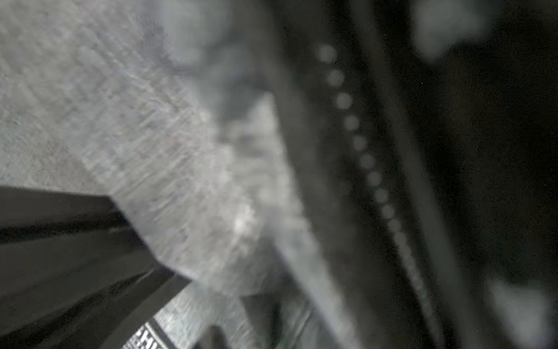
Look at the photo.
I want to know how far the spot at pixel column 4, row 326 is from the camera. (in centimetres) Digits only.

8.9

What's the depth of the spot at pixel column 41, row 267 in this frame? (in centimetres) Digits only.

9.6

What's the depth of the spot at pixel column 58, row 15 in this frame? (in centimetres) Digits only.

11.3

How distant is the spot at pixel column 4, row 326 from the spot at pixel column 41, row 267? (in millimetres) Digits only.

12

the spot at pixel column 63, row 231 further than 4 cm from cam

yes

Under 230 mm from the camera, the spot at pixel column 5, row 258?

yes

